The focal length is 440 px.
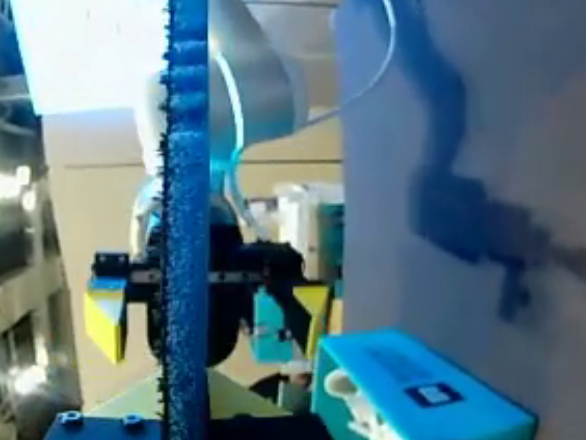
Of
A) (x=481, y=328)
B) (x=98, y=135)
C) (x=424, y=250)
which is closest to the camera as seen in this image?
(x=481, y=328)

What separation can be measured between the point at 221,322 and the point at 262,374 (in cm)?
237.5

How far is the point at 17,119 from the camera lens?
4863 millimetres

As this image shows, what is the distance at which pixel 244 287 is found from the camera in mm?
278

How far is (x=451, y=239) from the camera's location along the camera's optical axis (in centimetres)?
55.0

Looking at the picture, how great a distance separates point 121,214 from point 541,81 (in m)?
2.157

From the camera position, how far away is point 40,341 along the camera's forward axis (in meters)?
5.222

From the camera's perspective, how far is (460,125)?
51.5 cm

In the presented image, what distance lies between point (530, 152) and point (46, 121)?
2.162m

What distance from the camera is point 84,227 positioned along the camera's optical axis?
85.36 inches

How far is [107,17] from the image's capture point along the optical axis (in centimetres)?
145.3

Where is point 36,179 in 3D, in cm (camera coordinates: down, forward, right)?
(-54.8, 524.1, -346.6)

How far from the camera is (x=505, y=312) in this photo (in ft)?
1.410

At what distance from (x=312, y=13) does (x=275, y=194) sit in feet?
3.124

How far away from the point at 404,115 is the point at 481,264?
0.949 feet

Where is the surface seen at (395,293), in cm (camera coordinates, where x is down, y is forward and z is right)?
(12.3, 72.3, 17.7)

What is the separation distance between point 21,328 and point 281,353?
184.62 inches

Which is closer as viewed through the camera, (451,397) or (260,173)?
(451,397)

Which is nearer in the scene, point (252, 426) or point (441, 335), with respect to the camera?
point (252, 426)

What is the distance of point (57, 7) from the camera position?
135.9 centimetres

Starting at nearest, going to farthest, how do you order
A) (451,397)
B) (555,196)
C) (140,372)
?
(555,196) → (451,397) → (140,372)

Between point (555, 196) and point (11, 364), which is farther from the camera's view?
point (11, 364)

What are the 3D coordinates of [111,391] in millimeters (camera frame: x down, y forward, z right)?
(1121, 2492, -1112)
